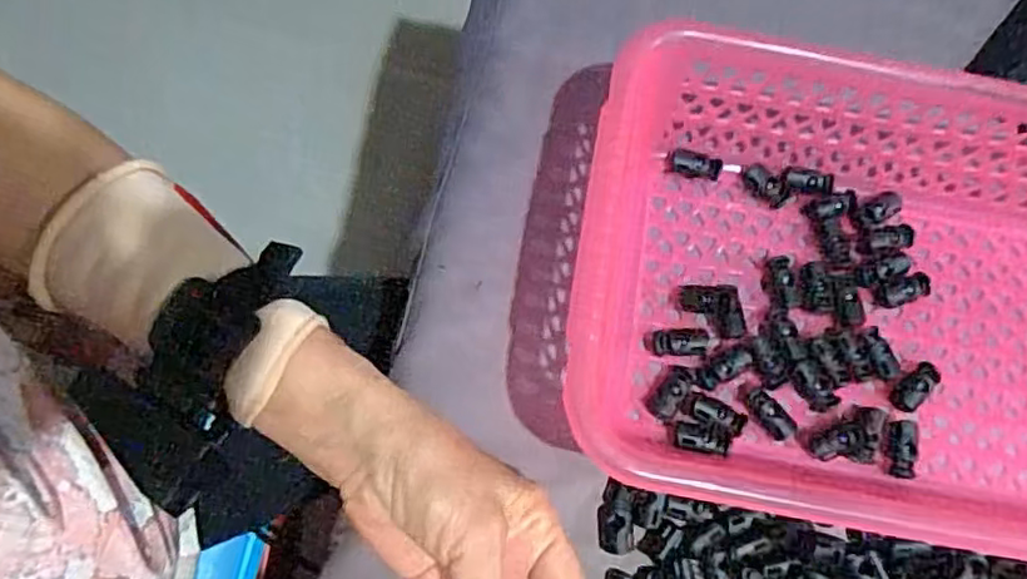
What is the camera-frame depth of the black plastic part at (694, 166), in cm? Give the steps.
Edges: (667, 158), (721, 172)
True span across the view ≈ 3.1 cm
Span in the image = √((721 - 667)² + (172 - 158)²) = 56 px
Focal length ≈ 740 px
Depth = focal length × true span / span in the image = 740 × 3.1 / 56 = 41.0 cm
